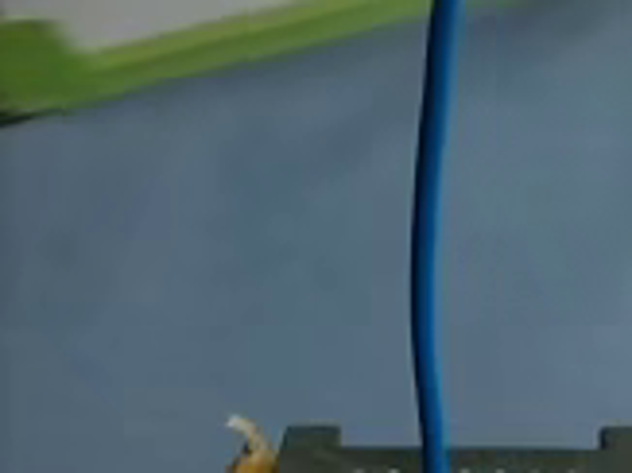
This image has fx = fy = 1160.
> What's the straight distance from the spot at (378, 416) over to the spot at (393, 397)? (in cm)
1.9 cm or so.
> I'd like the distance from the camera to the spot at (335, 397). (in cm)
Roughly 71.9 cm from the viewpoint.
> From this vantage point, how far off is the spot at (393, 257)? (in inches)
26.3 in from the camera.
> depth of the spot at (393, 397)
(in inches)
28.1 in, roughly.
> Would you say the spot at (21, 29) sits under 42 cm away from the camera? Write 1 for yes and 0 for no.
0
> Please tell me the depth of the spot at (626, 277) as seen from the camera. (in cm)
65.8 cm, roughly.
